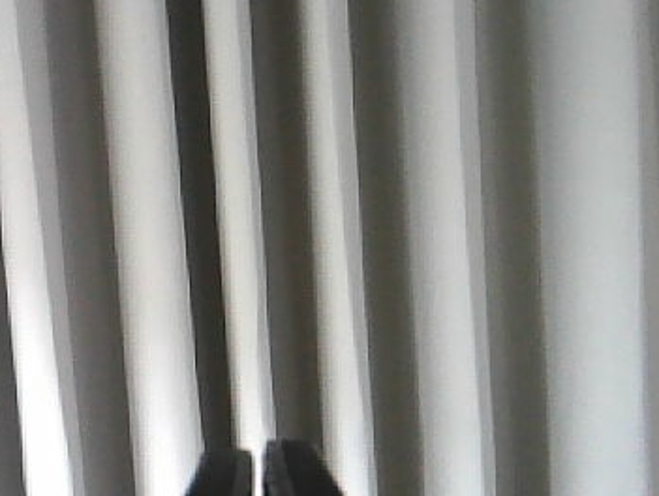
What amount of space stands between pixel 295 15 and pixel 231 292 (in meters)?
0.223

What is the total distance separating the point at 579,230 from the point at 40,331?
42.9 centimetres

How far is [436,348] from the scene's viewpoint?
0.732 m

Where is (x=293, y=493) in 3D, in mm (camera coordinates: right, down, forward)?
(-4, 26, 96)

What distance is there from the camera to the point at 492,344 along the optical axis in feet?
2.502

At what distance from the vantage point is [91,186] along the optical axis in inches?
29.61

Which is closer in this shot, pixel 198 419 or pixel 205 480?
pixel 205 480

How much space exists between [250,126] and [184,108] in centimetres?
5.9

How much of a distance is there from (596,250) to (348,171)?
200mm

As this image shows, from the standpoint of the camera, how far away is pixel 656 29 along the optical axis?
2.428 ft

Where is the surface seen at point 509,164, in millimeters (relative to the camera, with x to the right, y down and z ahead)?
(144, -67, 754)

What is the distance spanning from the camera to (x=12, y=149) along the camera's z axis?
0.710 m

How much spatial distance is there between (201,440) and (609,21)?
0.453 meters

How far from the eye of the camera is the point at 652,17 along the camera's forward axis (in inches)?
28.95

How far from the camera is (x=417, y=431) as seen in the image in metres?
0.753

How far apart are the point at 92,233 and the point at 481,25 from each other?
1.160 ft

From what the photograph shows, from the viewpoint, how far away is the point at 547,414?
0.760 meters

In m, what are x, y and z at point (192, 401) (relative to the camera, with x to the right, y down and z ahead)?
(-0.111, 0.124, 0.739)

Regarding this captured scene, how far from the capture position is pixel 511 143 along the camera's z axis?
75.0cm

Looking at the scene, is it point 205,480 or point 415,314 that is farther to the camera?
point 415,314
